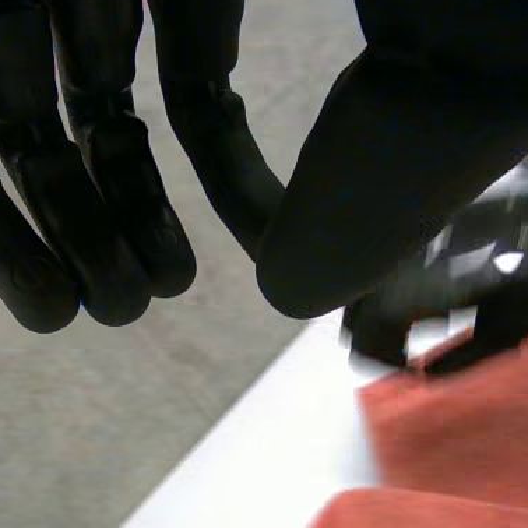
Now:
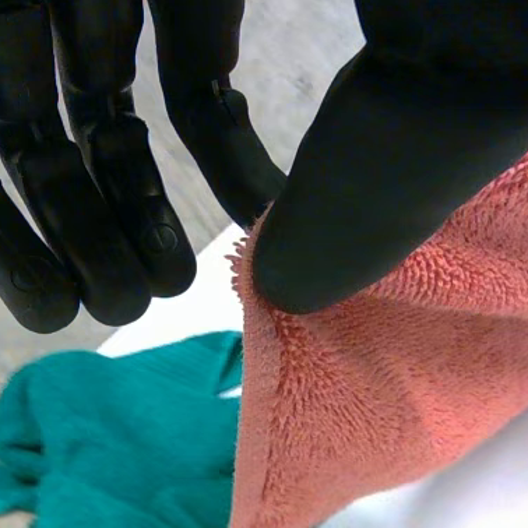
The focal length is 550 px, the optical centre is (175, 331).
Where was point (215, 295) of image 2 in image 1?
[218, 491]
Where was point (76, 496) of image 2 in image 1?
out of view
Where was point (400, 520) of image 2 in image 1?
out of view
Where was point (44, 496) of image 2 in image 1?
out of view
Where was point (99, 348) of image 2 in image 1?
out of view
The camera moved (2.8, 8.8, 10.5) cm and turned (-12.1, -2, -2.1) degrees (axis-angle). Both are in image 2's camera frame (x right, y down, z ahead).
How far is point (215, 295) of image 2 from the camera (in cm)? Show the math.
In image 1: (218, 491)
Lens distortion: small
Without the rotation = (218, 491) rotated by (12.1, 2, 2.1) degrees = (232, 373)
Parallax in y = 373 - 295 = 78 px
Pixels from centre = 373 - 331 = 42 px
Depth = (focal length × move down - pixels from centre × move ahead) / parallax = (550 × 8.8 - 42 × 10.5) / 78 = (4840 - 441) / 78 = 4399 / 78 = 56.4 cm
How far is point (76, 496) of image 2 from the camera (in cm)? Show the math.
In image 1: out of view, so can't triangulate
Depth by eye ≈ 29.0 cm
